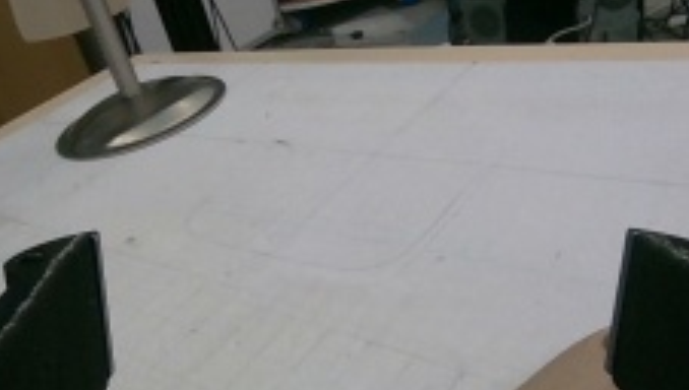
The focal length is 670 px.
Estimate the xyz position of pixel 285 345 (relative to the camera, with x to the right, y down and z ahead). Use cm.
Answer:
(-2.4, 6.1, 26.4)

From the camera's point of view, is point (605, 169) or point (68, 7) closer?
point (605, 169)

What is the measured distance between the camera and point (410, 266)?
0.951 ft

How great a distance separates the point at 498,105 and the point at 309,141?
116mm

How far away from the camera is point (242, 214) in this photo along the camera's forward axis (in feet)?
1.19

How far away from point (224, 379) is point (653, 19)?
204.7cm

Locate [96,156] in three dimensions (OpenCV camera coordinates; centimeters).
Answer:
(-18.8, -2.9, 49.0)

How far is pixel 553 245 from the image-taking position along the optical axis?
0.921ft

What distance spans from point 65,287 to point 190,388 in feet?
0.60

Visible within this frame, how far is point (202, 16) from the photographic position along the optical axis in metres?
1.59

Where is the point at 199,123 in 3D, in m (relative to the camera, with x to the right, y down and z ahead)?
(-0.111, -0.054, 0.503)

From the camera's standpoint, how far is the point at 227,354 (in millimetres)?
266

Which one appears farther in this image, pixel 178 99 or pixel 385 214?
pixel 178 99

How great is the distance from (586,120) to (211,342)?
227 millimetres

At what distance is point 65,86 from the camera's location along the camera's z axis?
212.0 cm

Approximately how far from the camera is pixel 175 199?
40.0cm

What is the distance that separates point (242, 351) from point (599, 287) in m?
0.14

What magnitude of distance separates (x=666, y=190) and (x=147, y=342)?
0.23 m

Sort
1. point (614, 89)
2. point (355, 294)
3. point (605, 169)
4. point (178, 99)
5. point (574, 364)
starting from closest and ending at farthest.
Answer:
point (574, 364) → point (355, 294) → point (605, 169) → point (614, 89) → point (178, 99)

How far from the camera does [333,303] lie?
28.0 cm

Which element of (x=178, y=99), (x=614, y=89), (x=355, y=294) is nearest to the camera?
(x=355, y=294)

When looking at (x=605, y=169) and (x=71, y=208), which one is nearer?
(x=605, y=169)

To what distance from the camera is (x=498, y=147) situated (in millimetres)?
361
